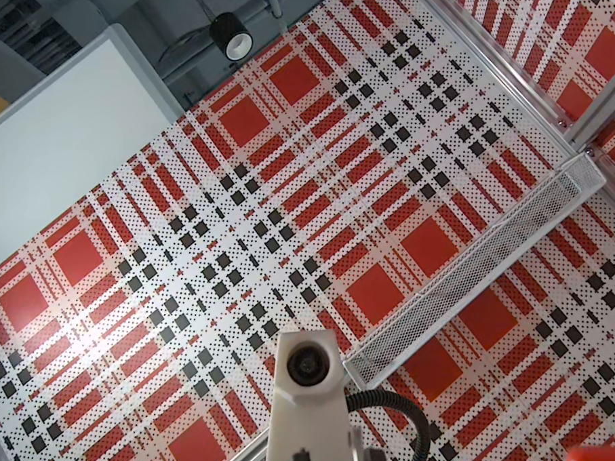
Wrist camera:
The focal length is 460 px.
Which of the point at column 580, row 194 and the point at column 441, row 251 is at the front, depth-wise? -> point at column 580, row 194
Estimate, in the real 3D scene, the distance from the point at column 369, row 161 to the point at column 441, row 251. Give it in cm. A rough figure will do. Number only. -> 19
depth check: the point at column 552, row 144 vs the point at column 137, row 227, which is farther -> point at column 137, row 227
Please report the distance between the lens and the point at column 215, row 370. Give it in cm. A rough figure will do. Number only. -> 77
